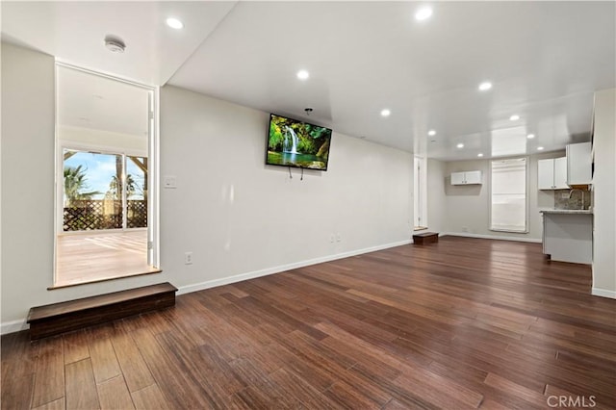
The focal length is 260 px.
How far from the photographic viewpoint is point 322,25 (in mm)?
2033

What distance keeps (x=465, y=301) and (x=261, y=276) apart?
2.67 meters

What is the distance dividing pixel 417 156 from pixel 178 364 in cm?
775

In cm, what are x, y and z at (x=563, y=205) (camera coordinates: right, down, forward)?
(661, 1, 682)

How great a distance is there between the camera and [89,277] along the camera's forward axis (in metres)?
2.92

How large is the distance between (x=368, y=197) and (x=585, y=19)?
4208mm

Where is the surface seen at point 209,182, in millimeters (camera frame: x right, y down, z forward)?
(-1306, -299, 3490)

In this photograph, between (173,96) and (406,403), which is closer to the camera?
(406,403)

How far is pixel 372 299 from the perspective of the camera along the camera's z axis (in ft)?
10.0

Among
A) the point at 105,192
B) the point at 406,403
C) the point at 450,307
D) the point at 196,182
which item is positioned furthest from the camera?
the point at 105,192

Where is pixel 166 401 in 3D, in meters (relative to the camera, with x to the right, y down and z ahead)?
(-0.79, 1.11, 1.48)

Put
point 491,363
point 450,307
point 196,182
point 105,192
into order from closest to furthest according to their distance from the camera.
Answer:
point 491,363 → point 450,307 → point 196,182 → point 105,192

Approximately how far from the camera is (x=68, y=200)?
692 cm

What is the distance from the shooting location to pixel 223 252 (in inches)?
142

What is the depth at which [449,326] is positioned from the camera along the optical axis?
238 cm

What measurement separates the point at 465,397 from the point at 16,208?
3.71m

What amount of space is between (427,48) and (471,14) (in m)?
0.46

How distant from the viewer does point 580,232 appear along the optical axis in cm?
476

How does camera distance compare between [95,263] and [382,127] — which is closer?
[95,263]

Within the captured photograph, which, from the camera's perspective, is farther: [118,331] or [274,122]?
[274,122]

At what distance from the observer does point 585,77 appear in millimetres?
2844

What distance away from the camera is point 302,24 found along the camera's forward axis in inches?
79.7

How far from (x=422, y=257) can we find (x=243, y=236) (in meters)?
3.66
